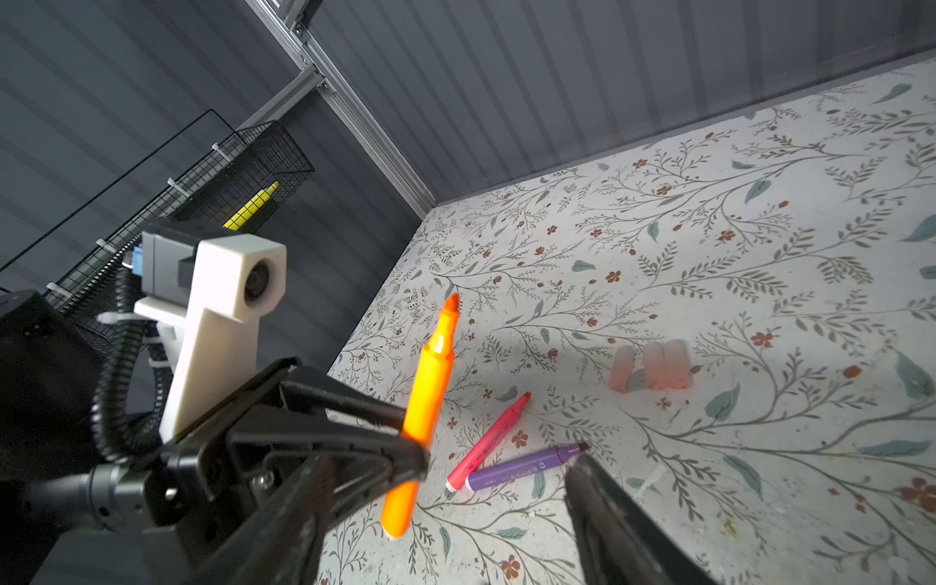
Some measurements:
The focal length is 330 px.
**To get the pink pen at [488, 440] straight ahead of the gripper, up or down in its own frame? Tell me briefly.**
You'd move down.

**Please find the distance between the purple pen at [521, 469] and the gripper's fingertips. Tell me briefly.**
The gap is 23.9cm.

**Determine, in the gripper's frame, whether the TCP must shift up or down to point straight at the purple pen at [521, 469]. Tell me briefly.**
It's down.

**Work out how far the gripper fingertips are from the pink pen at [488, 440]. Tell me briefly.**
The fingertips are 26.3cm from the pink pen at [488, 440].

